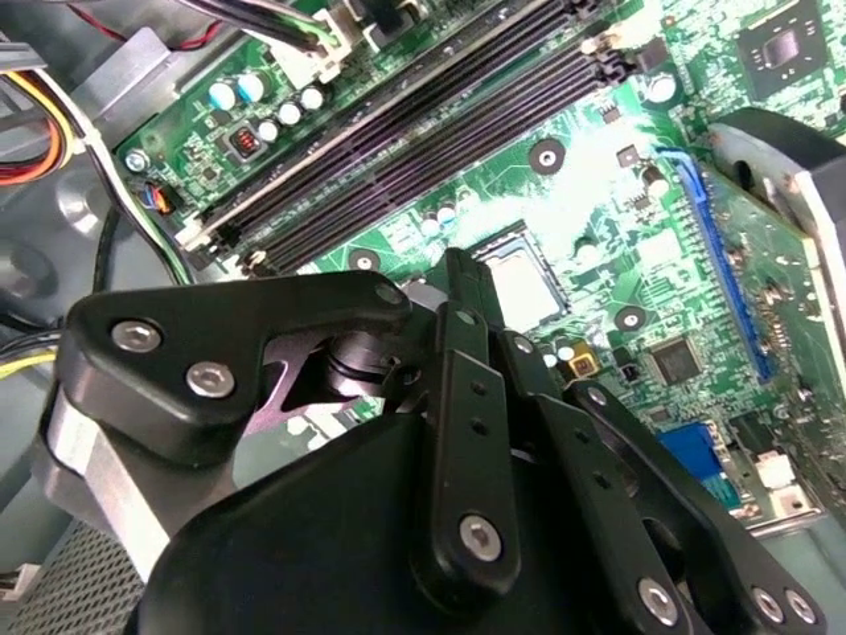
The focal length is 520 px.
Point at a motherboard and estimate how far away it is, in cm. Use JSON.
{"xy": [533, 135], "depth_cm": 17.1}
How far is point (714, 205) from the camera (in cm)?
16.0
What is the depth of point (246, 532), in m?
0.058
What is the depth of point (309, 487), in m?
0.067
